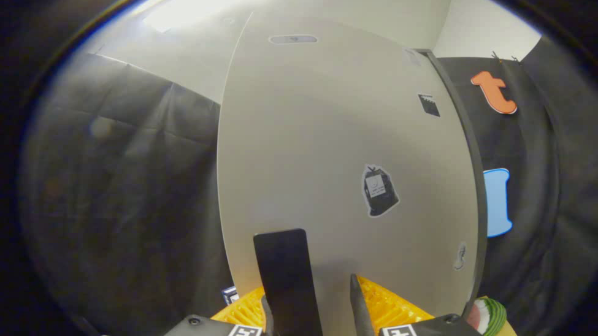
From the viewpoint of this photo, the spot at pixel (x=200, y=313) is 56 centimetres away.
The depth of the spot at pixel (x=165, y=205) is 65 centimetres.
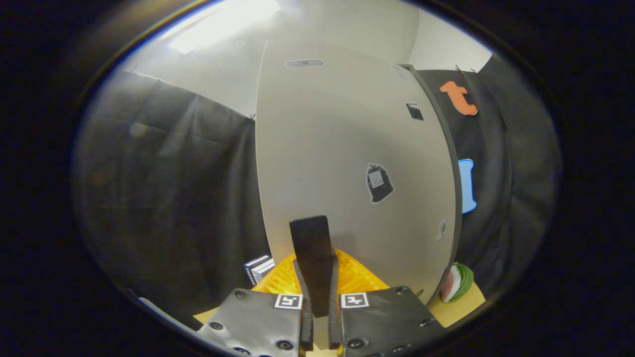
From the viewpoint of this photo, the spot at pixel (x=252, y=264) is 56 centimetres away.
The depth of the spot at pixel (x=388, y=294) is 6 centimetres.
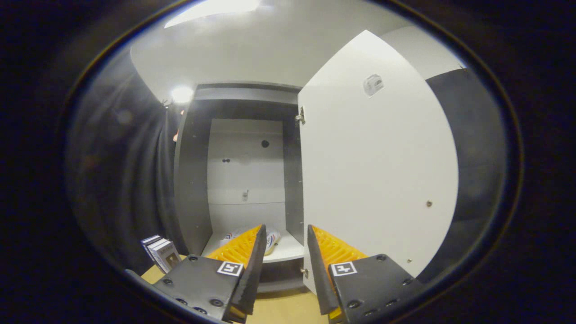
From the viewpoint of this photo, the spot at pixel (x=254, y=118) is 64 centimetres away.
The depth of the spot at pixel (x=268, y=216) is 63 centimetres.
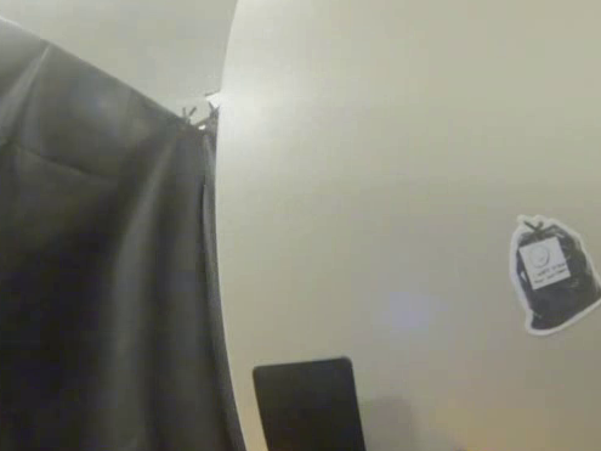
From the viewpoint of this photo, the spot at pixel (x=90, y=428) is 55 centimetres away.
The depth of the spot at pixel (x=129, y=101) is 92 centimetres.
